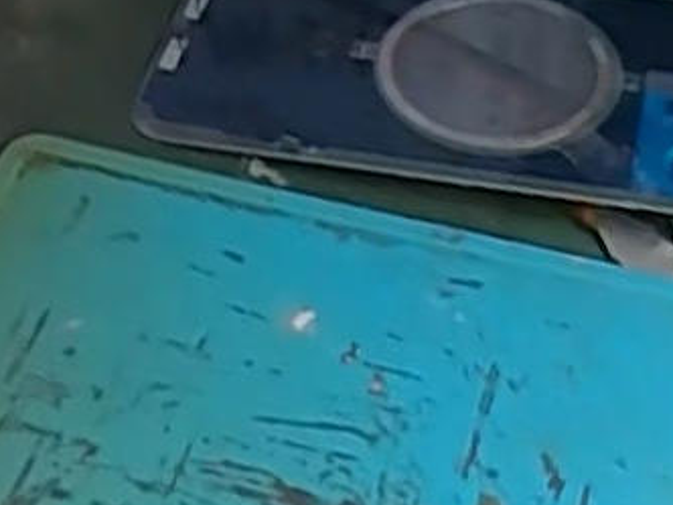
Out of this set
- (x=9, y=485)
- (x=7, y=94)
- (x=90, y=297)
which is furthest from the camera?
(x=7, y=94)

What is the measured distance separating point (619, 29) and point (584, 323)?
3.35 inches

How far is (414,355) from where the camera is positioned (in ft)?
0.888

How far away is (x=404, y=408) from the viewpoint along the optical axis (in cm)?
26.3

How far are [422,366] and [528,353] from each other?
0.070 feet

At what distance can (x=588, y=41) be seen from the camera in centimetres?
32.7

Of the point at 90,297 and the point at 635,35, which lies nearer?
the point at 90,297

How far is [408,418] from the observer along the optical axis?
0.858 ft

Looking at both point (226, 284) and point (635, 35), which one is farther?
point (635, 35)

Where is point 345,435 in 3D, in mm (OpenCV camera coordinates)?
(2, 33, 258)

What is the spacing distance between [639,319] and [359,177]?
0.067 m

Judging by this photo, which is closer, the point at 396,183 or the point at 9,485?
the point at 9,485

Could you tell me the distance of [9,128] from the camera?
12.12 inches

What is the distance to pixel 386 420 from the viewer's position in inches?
10.27

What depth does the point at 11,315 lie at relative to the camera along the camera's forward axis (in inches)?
10.69

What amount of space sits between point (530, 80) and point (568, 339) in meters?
0.128

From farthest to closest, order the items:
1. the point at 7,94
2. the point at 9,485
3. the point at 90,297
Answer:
the point at 7,94, the point at 90,297, the point at 9,485

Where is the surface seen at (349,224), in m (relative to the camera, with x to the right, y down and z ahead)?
(0.003, -0.006, 0.293)

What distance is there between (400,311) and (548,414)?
0.036 m

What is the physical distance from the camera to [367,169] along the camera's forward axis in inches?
11.87

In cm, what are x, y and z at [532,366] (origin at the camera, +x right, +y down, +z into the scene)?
(3.8, 2.2, 27.2)

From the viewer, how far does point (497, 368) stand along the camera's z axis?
27.0cm

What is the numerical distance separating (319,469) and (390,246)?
57mm
